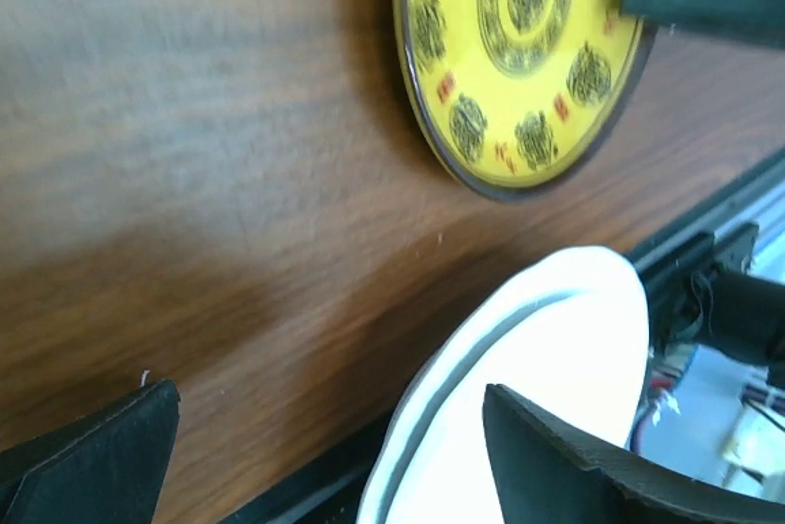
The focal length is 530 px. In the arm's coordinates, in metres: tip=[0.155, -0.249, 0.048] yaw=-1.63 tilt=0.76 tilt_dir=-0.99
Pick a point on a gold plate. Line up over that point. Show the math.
Gold plate: at (517, 61)
Going straight down, the gripper lands at: (257, 337)
Gap right in the image ≈ 0.114 m
Gap up in the image ≈ 0.087 m
Image right, in the arm's axes = (cos(yaw), sin(yaw)) = (cos(-1.63), sin(-1.63)) = (-0.059, -0.998)
Image up, in the arm's axes = (-sin(yaw), cos(yaw)) = (0.998, -0.059)
Move = gap right × image right + gap up × image up = 0.114 × (-0.059, -0.998) + 0.087 × (0.998, -0.059) = (0.080, -0.119) m
Goal = tip + move = (0.155, -0.249) + (0.080, -0.119) = (0.235, -0.368) m
Distance to move = √(0.080² + (-0.119)²) = 0.143 m
Already lined up (within 0.02 m)? 0.143 ≥ 0.02, so no
